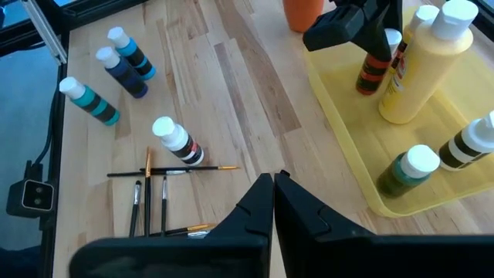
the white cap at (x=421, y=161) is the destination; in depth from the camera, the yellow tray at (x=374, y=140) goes closer
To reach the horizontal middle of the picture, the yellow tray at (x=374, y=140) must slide left.
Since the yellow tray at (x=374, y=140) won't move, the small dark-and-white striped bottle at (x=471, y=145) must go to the left in the image to meet it.
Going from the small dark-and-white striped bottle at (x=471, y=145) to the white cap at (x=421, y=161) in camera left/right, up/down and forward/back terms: 7.3cm to the left, 1.3cm down and 3.0cm back.
